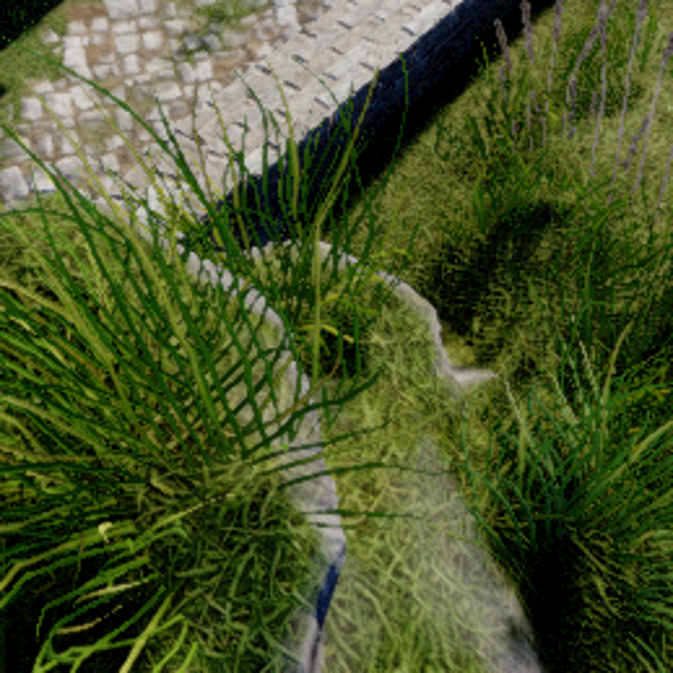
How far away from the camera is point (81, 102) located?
1000 centimetres

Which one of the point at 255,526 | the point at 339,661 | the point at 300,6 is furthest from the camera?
the point at 300,6

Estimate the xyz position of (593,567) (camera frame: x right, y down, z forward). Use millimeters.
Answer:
(823, 724, 2697)

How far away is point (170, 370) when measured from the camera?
6.93 feet

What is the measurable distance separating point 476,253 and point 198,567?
2.46 m

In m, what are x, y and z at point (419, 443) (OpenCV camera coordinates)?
(0.27, 0.33, 2.73)

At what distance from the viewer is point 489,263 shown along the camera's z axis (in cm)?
379

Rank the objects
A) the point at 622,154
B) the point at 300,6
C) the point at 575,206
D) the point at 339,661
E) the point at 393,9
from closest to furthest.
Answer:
the point at 339,661 < the point at 575,206 < the point at 622,154 < the point at 393,9 < the point at 300,6

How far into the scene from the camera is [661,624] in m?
2.63

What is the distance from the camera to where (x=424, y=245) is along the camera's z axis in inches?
165

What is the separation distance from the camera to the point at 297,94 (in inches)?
157

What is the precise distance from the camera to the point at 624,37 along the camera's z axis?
4150 mm

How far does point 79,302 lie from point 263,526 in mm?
647

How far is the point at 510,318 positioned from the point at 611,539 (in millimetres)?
1071

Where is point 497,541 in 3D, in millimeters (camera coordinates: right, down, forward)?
(506, 628, 2643)

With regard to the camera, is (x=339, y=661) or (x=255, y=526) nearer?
(x=255, y=526)

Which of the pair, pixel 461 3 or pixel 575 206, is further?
pixel 461 3

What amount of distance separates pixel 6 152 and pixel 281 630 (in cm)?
893

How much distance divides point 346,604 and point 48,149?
28.3ft

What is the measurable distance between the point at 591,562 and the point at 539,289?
1.22 m

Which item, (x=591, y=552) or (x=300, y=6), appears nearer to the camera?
(x=591, y=552)

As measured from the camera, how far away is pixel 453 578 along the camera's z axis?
242 cm

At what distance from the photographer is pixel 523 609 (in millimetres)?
2607
